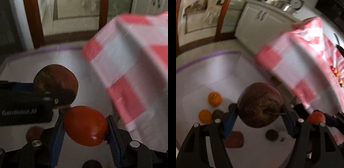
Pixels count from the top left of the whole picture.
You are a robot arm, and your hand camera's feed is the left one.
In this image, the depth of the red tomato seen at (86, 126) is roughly 3.9in.
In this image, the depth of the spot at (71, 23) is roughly 70.6in.
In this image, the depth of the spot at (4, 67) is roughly 12.3in.
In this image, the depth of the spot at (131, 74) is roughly 6.3in.
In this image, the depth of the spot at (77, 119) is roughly 4.1in.
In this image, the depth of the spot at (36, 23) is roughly 48.4in.
